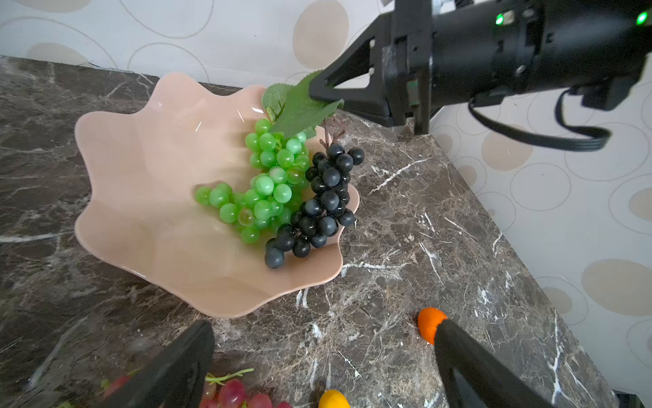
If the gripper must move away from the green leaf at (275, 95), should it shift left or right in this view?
right
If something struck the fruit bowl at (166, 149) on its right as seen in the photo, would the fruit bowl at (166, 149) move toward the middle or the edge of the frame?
the edge
